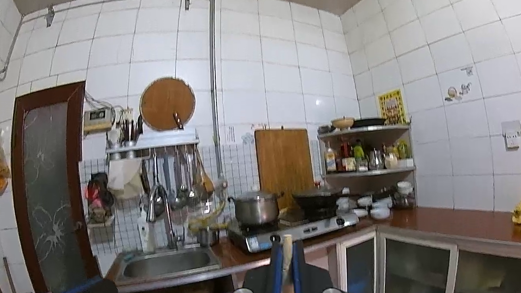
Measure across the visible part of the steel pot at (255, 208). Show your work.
Actual size ≈ 17.9 cm
Edge pixels: (255, 191), (255, 225)
Size in pixels = 225 − 191 = 34 px
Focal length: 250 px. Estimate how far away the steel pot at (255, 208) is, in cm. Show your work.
Depth = focal length × actual size / size in pixels = 250 × 17.9 / 34 = 131.6 cm
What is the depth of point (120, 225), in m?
1.250
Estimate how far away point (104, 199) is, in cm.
111.3
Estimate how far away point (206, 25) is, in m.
1.489
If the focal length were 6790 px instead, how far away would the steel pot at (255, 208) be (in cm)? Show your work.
Depth = focal length × actual size / size in pixels = 6790 × 17.9 / 34 = 3574.7 cm
